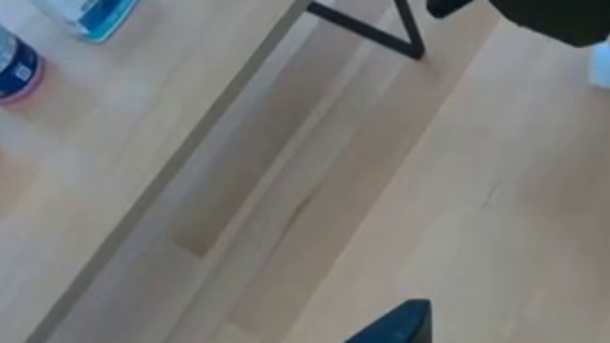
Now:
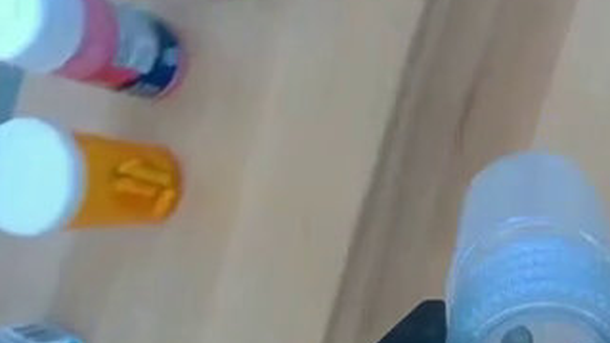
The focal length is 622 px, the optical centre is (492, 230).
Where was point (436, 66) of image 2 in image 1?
[285, 172]
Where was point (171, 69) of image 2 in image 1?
[20, 83]
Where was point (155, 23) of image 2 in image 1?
[18, 43]
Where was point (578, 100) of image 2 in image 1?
[390, 225]
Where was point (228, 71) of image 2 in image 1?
[67, 98]
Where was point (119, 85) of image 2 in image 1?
out of view
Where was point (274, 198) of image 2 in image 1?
[55, 199]
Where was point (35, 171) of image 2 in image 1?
out of view
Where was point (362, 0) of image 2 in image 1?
[189, 71]
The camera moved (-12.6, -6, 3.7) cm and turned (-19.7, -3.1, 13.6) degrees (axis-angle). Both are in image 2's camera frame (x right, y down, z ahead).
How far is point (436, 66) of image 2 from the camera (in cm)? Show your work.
Same point in image 1: (285, 172)
Lens distortion: small
Without the rotation = (285, 172) rotated by (19.7, 3.1, -13.6) degrees = (272, -3)
Shift in x = 272 - 436 = -164 px
Pixels from centre = 272 - 492 = -220 px
Depth = (focal length · move right - pixels from centre · move ahead) / shift = (622 · (-12.6) - (-220) · 3.7) / (-164) = (-7837.2 - (-814)) / (-164) = -7023.2 / (-164) = 42.8 cm
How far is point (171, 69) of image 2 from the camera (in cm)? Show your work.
Same point in image 1: (20, 83)
Lens distortion: too large to triangulate
Depth by eye ≈ 28.6 cm
